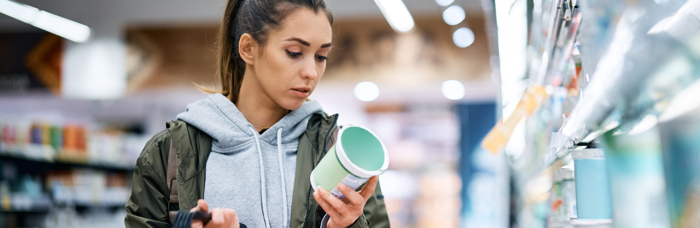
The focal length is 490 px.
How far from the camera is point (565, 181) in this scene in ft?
4.51

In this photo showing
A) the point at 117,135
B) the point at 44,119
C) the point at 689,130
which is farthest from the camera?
the point at 117,135

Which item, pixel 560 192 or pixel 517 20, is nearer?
pixel 560 192

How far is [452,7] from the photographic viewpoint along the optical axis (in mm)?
5816

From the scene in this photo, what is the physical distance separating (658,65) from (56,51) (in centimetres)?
712

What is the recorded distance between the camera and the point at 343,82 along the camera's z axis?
598 centimetres

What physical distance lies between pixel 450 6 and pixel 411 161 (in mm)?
2041

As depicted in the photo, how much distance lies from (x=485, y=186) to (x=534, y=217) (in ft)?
11.7

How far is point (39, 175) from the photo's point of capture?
4.54 m

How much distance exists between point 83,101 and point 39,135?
2.38m

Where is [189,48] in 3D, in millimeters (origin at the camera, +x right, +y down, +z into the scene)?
(-2038, -837, 6242)

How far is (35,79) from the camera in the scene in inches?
247

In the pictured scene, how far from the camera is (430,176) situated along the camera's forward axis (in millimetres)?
6410

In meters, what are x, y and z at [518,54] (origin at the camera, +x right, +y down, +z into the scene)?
(1.18, -0.42, 3.45)

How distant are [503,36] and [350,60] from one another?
9.77 ft

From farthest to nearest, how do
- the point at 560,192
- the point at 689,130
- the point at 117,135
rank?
the point at 117,135, the point at 560,192, the point at 689,130

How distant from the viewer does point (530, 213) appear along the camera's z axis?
302 cm

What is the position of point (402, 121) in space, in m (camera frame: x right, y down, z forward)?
(0.71, 0.10, 6.64)

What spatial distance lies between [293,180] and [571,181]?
759mm

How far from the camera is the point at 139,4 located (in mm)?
6246

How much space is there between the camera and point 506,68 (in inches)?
137

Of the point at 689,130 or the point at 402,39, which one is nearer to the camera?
the point at 689,130

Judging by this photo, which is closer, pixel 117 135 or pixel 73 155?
pixel 73 155
